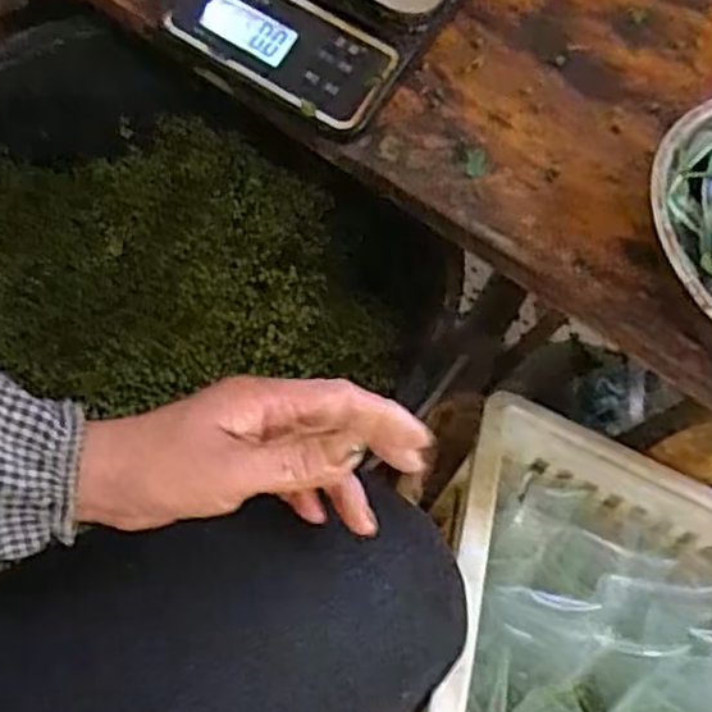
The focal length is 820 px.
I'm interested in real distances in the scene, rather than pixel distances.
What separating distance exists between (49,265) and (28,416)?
0.396 m

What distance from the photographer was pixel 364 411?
36.5 centimetres

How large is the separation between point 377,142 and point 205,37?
0.125 metres

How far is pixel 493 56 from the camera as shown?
55.8 centimetres

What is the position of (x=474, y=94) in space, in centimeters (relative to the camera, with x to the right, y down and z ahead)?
(7.3, -17.2, 54.4)

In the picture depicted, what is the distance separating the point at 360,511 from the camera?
375mm

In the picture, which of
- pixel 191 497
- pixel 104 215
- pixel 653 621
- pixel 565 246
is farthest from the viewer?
pixel 104 215

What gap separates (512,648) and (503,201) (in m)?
0.254

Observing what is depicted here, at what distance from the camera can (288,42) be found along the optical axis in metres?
0.498

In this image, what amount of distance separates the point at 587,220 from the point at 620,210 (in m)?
0.027

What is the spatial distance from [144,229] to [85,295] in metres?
0.077

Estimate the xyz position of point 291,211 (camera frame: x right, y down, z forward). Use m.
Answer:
(-0.059, -0.127, 0.709)

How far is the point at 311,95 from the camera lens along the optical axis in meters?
0.499

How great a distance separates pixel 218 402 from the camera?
0.337 metres

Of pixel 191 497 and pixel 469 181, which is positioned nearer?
pixel 191 497

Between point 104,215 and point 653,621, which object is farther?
point 104,215

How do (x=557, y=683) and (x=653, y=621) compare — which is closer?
(x=557, y=683)

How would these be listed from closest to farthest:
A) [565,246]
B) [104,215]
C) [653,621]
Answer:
1. [565,246]
2. [653,621]
3. [104,215]

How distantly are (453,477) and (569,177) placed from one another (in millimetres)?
222

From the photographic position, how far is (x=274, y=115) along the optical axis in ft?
1.655

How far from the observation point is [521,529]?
1.920 ft

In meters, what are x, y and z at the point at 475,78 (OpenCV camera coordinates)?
(0.075, -0.184, 0.550)

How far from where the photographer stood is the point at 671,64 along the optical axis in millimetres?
599
